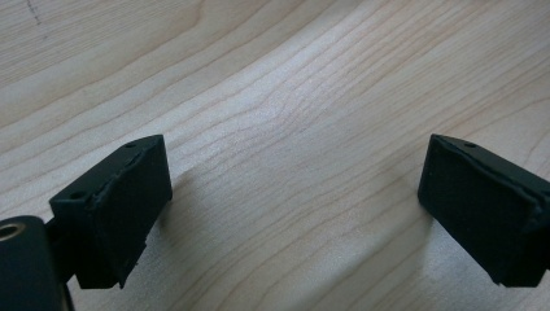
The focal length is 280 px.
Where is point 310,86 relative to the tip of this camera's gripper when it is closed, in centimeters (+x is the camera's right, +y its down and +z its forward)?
(0.5, -3.1, 0.7)

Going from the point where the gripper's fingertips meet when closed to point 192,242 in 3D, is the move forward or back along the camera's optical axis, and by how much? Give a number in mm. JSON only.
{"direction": "back", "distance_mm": 18}

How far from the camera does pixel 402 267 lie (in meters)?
0.090

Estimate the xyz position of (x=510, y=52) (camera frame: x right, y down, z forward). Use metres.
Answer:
(0.106, -0.047, 0.126)

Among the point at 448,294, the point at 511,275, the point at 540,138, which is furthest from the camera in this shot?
the point at 540,138

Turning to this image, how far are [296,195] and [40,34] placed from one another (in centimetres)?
13.7

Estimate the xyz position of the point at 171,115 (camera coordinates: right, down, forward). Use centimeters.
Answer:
(-4.1, -1.6, 11.3)

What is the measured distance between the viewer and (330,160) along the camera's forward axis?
0.345 ft

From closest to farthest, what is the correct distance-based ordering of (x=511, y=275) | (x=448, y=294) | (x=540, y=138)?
(x=511, y=275) < (x=448, y=294) < (x=540, y=138)

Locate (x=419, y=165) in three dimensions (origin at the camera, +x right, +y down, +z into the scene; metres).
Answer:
(0.054, 0.004, 0.105)

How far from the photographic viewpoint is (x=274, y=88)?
0.118m

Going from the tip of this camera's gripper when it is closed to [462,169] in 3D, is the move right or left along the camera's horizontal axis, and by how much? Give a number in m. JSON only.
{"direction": "right", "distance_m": 0.039}

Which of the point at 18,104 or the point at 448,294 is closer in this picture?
the point at 448,294

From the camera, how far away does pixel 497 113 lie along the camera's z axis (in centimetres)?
11.4

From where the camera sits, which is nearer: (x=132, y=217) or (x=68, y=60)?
(x=132, y=217)

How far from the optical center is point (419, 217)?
97 millimetres

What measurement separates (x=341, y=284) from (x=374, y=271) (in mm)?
11

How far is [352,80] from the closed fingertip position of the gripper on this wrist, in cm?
4.1

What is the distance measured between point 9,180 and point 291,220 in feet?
0.339

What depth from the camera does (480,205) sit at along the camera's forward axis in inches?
2.69

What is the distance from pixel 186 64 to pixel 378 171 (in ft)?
0.300

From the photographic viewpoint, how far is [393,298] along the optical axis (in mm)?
87

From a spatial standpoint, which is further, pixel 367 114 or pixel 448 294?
pixel 367 114

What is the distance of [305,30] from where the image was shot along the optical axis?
0.427ft

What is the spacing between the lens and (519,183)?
0.060 metres

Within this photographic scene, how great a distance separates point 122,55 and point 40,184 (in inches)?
2.45

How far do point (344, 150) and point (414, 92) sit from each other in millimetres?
42
